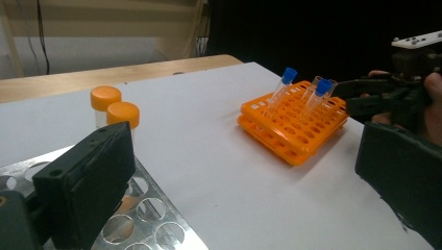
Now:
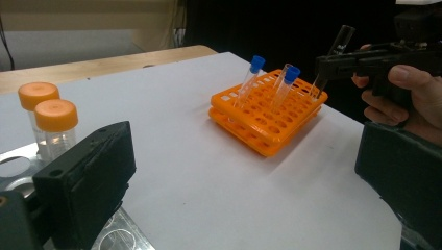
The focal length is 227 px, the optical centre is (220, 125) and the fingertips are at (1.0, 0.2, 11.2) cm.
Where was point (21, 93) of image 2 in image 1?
[93, 94]
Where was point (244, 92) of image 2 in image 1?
[273, 102]
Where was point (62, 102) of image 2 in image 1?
[127, 105]
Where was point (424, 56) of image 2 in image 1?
out of view
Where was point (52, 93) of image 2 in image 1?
[118, 96]
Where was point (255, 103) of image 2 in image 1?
[284, 113]
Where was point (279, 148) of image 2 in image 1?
[307, 158]
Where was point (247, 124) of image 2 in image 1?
[276, 132]
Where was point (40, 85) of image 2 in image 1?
[106, 88]
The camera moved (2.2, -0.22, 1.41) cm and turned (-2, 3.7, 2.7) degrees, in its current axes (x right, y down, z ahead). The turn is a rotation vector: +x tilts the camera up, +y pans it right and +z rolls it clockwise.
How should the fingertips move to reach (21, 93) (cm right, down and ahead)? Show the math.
Match in image 1: (93, 94)
Lens distortion: small
With the camera's turn undone = (93, 94) rotated by (2, -3.7, -2.7) degrees = (71, 91)
Shift in x = 71 - 21 = 50 px
Pixels from centre = 71 - 220 = -149 px
Depth = (focal length * move right - pixels from centre * move ahead) / shift = (227 * 2.2 - (-149) * 1.41) / 50 = (499.4 - (-210.09)) / 50 = 709.49 / 50 = 14.2 cm
Right of the camera ≈ -12.6 cm
Down from the camera ≈ -2.0 cm
From the fingertips = (right, down, depth) - fingertips = (-12.6, -2.0, 14.2) - (1.0, 0.2, 11.2) = (-13.6, -2.2, 3.0) cm
Would closing now pinch that exact spot? no
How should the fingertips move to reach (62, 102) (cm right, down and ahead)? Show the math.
Match in image 1: (127, 105)
Lens distortion: small
With the camera's turn undone = (127, 105) rotated by (2, -3.7, -2.7) degrees = (108, 101)
Shift in x = 108 - 62 = 46 px
Pixels from centre = 108 - 220 = -112 px
Depth = (focal length * move right - pixels from centre * move ahead) / shift = (227 * 2.2 - (-112) * 1.41) / 46 = (499.4 - (-157.92)) / 46 = 657.32 / 46 = 14.3 cm
Right of the camera ≈ -10.1 cm
Down from the camera ≈ -1.4 cm
From the fingertips = (right, down, depth) - fingertips = (-10.1, -1.4, 14.3) - (1.0, 0.2, 11.2) = (-11.1, -1.6, 3.1) cm
Would closing now pinch that exact spot? no
